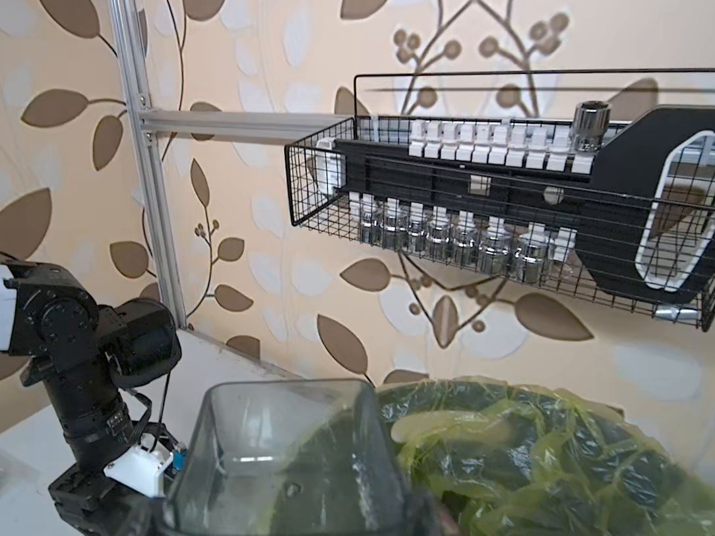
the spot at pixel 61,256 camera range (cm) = 71.2
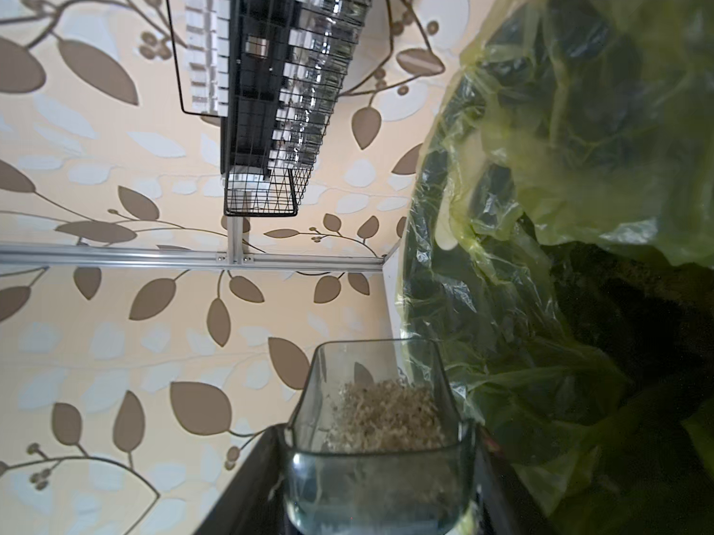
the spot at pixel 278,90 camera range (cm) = 27.6
